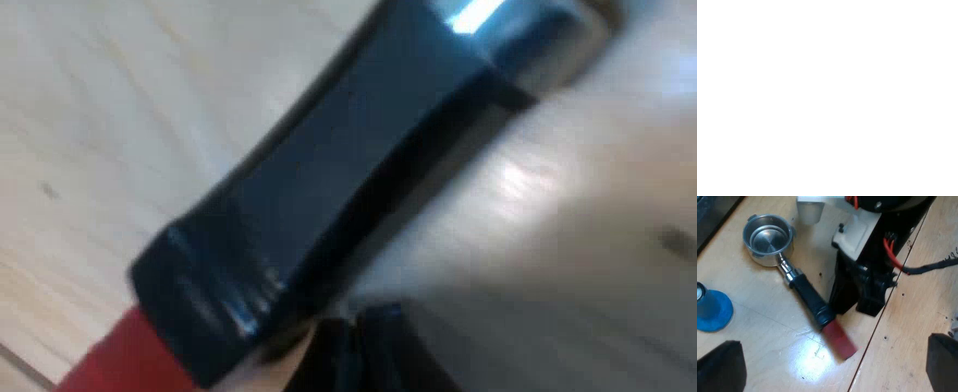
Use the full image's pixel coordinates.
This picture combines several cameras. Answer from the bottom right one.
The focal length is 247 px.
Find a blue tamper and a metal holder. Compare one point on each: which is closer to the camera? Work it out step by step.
Blue tamper: pixel (711, 310), depth: about 26.7 cm
Metal holder: pixel (768, 236), depth: about 32.5 cm
Comparison: 26.7 < 32.5
Closer to the camera: blue tamper
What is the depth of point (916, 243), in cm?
38.7
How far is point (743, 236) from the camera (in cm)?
29.9
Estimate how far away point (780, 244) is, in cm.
32.3
